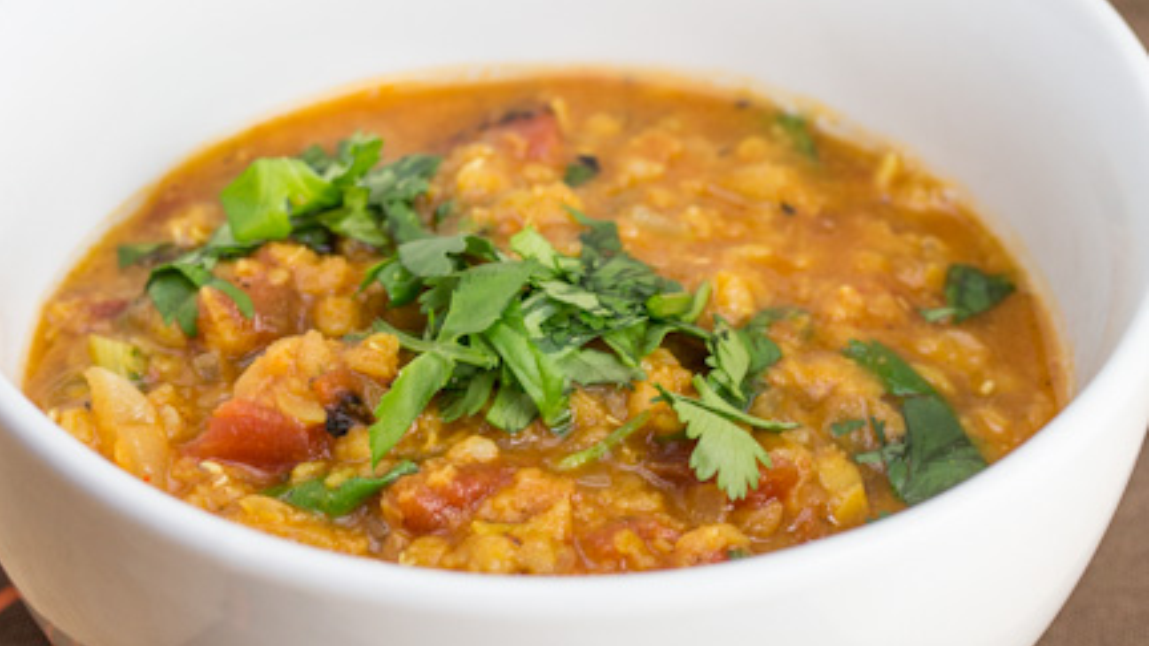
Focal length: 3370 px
Input: real length of the red lentil stew (inches)? A rough figure will do. Don't use digits.
Output: Four inches
Input: Say the depth of the red lentil stew. In inches, please. A rough figure will do. Don't use digits.
Output: Fifteen inches
